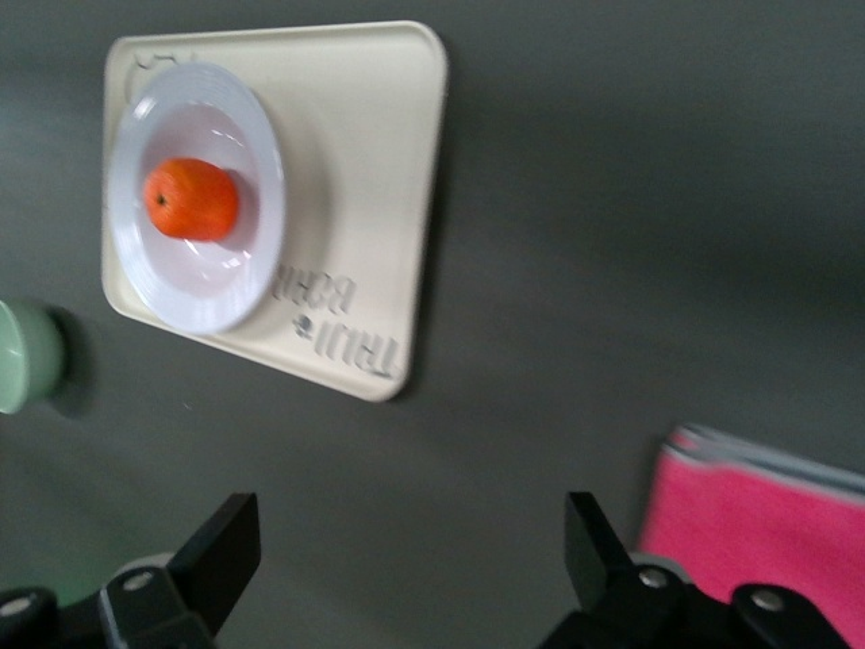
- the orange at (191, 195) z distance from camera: 40.5 centimeters
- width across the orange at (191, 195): 7.1 centimeters
